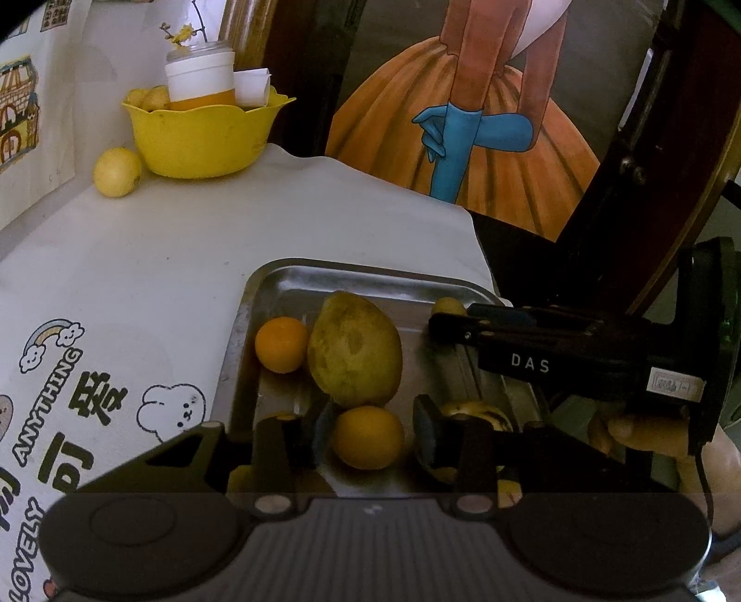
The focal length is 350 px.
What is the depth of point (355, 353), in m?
0.17
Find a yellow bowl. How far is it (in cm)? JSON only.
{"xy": [212, 141], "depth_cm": 29.4}
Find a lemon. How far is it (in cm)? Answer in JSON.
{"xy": [116, 174], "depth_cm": 25.9}
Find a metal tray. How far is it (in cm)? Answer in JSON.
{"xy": [286, 287], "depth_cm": 25.1}
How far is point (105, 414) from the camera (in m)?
0.14
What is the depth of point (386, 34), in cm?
48.3
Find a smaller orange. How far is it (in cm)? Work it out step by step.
Position in the image: (281, 341)
Endpoints: (276, 373), (285, 317)
Span in pixels = sqrt((285 - 276)^2 + (373 - 317)^2) = 57 px
Physical span: about 3.3 cm
Distance = focal length * physical span / span in pixels = 350 * 3.3 / 57 = 20.3 cm
